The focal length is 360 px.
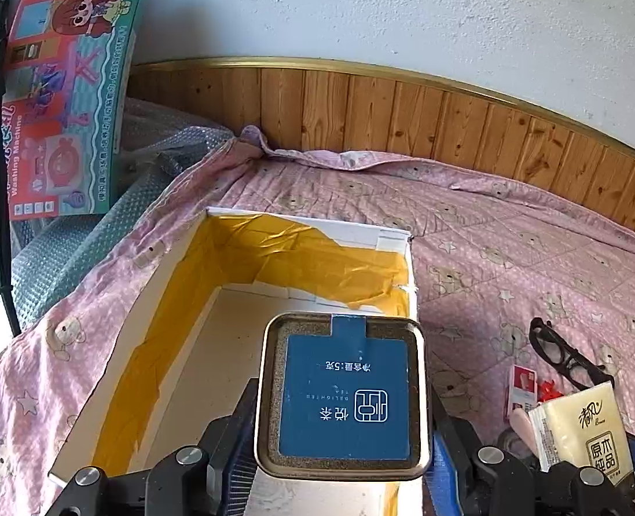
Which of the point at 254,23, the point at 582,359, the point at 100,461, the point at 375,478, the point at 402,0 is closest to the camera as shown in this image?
the point at 375,478

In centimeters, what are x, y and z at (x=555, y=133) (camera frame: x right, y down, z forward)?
(47.4, -26.8, 57.2)

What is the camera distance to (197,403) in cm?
32.1

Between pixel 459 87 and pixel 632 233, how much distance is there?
54.3 cm

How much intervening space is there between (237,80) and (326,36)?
0.696 feet

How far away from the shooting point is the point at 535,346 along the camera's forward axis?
380 millimetres

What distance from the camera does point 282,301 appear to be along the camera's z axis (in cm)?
43.4

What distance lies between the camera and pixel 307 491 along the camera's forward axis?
257mm

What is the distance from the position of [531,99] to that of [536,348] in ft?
1.600

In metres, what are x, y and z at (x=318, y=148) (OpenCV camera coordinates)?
(0.001, -0.236, 0.743)

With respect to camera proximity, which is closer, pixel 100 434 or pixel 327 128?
pixel 100 434

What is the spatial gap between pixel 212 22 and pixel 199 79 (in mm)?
136

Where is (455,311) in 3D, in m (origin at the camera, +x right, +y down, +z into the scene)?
(0.179, 0.068, 0.435)

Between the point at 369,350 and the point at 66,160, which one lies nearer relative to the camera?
the point at 369,350

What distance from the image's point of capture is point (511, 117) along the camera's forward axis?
58.7 centimetres

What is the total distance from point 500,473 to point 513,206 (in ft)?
2.365

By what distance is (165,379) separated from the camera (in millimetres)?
315

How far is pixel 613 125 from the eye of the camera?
51.3 cm

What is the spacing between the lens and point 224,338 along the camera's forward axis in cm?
38.6

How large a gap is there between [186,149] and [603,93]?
0.837 m

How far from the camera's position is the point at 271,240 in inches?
15.24

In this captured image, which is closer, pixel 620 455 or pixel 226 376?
pixel 620 455

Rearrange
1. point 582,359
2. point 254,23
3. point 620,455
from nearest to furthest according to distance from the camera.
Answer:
point 620,455 → point 582,359 → point 254,23
